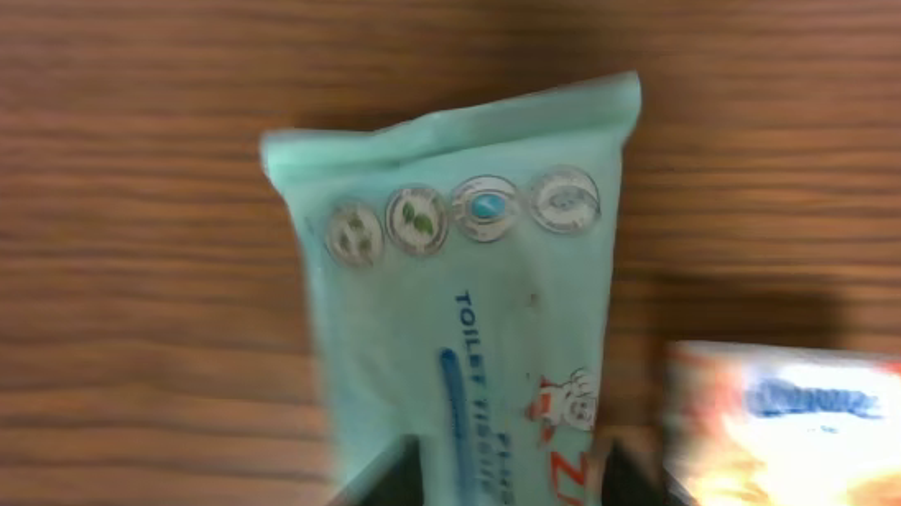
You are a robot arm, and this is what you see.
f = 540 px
- does the pale green packet fall within 8 centimetres of gripper tips
- Yes.
